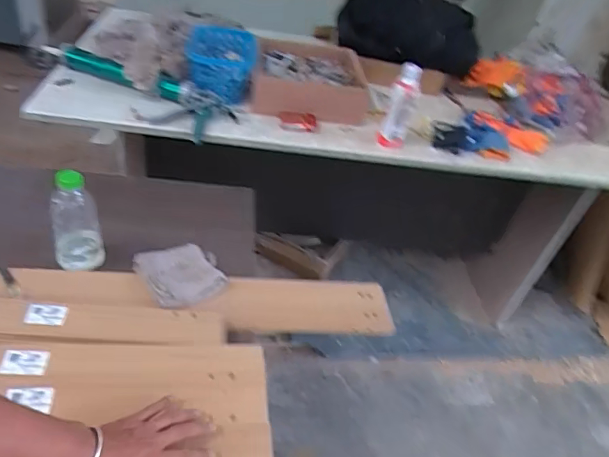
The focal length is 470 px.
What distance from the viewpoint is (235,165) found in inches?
46.11

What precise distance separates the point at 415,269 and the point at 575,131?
752 mm

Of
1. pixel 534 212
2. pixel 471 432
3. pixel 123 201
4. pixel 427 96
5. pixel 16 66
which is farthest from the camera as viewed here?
pixel 16 66

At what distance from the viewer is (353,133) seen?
1195mm

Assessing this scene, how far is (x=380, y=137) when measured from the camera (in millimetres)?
1177

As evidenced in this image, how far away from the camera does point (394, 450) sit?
1.45 metres

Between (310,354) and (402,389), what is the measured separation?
0.33 metres

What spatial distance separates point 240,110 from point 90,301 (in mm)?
582

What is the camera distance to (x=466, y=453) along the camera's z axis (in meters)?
1.49

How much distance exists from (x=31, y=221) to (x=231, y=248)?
0.51 meters

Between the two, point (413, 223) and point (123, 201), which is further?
point (413, 223)

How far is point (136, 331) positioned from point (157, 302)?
0.411ft

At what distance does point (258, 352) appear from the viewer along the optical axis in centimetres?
76.2

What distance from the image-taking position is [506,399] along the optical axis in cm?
164.8

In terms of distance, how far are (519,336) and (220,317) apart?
4.392ft

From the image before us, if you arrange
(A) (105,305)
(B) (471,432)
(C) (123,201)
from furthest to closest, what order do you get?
(B) (471,432), (C) (123,201), (A) (105,305)

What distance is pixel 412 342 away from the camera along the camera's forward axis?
170.2 centimetres

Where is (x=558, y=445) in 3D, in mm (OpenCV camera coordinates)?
(822, 703, 1568)

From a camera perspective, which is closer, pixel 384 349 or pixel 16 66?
pixel 384 349

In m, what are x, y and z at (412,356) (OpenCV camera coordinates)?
(0.380, 0.451, 1.678)

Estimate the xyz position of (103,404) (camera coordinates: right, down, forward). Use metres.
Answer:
(-0.297, 0.259, 0.686)

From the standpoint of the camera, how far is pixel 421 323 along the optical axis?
5.828ft

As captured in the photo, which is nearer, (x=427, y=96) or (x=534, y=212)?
(x=427, y=96)
